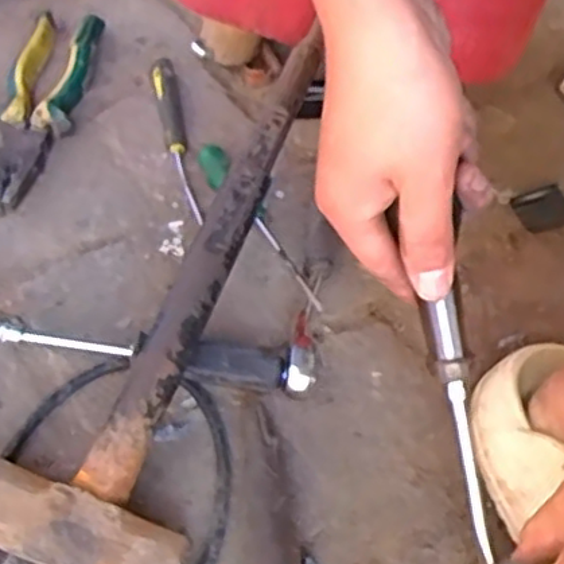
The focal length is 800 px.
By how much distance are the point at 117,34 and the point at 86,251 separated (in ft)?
0.712

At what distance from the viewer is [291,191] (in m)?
0.530

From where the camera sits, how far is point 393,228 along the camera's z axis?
0.347 meters

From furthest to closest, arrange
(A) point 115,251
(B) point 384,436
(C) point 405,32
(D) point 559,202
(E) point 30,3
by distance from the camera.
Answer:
(E) point 30,3, (D) point 559,202, (A) point 115,251, (B) point 384,436, (C) point 405,32

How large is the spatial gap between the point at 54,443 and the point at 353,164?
0.218 m

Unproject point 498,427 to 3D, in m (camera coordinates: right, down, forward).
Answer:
(0.111, 0.075, 0.419)

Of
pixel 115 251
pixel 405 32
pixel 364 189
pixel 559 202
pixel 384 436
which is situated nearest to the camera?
pixel 405 32

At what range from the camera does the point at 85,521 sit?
35.3 centimetres

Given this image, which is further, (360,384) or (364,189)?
(360,384)

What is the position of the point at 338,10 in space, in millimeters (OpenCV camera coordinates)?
(21, -102, 300)

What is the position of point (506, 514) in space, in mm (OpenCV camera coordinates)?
(111, 116, 404)

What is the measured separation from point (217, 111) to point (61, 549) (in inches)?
13.10

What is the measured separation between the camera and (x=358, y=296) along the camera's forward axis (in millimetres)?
489

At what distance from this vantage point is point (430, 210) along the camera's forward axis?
32.2 cm

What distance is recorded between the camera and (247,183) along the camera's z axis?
44.1cm

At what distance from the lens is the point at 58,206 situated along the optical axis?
1.640 feet

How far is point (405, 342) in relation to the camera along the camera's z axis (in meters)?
0.481

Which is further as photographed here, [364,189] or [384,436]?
[384,436]

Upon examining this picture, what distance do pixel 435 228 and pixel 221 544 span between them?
0.186 meters

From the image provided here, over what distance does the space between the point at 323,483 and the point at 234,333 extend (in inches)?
3.95

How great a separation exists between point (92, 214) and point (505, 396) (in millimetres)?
269

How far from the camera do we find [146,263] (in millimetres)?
479
